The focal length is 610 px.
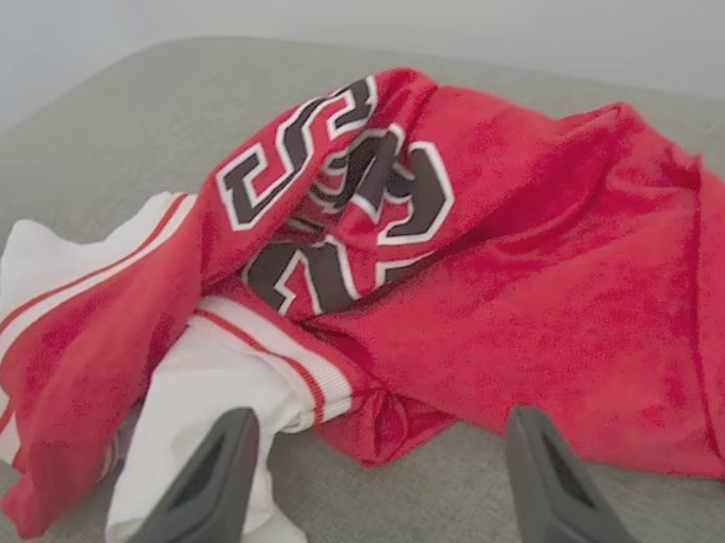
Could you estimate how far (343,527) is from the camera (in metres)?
0.195

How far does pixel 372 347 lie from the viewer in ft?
0.656

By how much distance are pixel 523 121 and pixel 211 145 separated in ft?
0.745

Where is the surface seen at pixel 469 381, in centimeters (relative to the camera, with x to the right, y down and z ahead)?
(3.3, 3.5, 19.0)

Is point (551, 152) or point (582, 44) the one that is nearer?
point (551, 152)

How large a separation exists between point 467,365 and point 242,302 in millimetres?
77

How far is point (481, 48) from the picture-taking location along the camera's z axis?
22.01 inches

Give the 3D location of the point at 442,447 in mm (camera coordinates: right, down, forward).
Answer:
(27, 60, 205)

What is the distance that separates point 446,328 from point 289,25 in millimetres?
581

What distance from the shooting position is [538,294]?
0.192m

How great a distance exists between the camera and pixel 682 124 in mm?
318

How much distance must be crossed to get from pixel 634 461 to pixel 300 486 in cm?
10.8

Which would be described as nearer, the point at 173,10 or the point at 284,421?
the point at 284,421

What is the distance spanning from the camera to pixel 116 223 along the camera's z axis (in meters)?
0.343

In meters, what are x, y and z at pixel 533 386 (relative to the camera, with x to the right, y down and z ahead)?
(0.052, 0.035, 0.186)

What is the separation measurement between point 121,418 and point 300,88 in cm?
28.2

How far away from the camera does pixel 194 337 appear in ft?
0.642

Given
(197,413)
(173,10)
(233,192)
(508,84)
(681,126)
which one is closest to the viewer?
(197,413)

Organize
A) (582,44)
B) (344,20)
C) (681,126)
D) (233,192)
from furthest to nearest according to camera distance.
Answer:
(344,20) → (582,44) → (681,126) → (233,192)

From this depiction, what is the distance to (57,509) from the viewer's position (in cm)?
21.3

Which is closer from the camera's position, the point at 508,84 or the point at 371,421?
the point at 371,421

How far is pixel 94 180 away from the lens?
0.386 meters

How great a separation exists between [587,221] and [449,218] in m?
0.052
